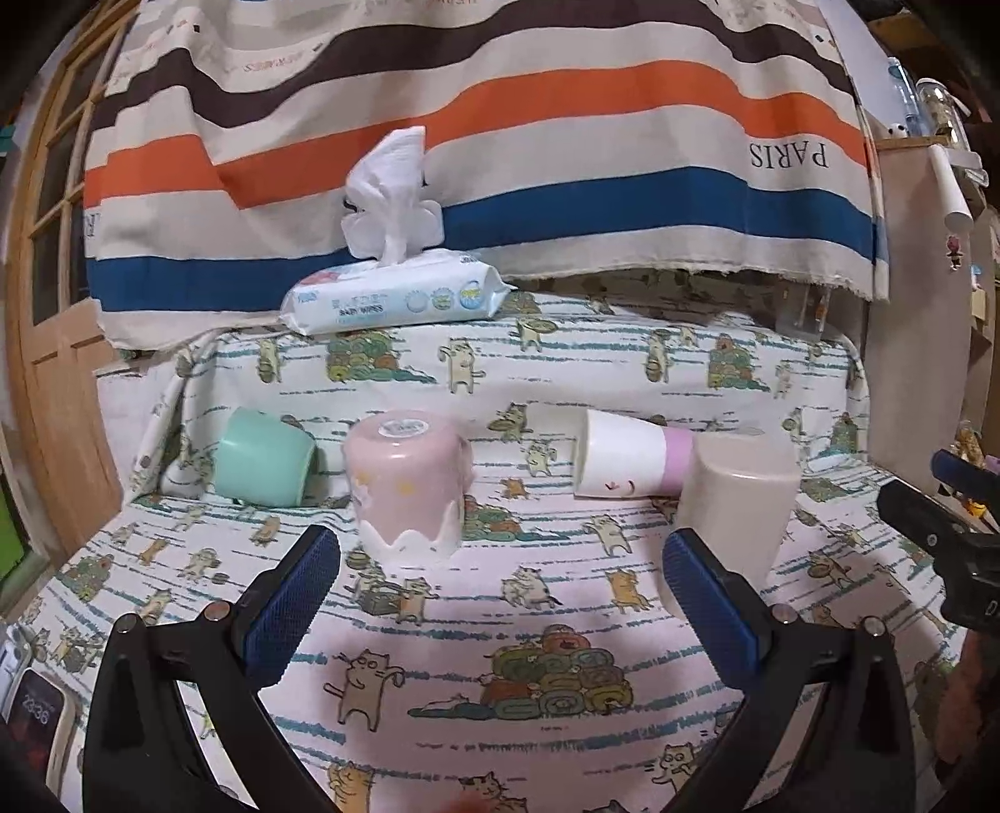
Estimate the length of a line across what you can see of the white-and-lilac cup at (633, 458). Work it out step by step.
Actual size: about 7.0 cm
Endpoints: (627, 498), (640, 419)
Size in the image = sqrt((640 - 627)^2 + (498 - 419)^2) = 80 px
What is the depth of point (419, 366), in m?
0.352
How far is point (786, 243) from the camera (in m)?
0.344
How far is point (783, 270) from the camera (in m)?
0.361
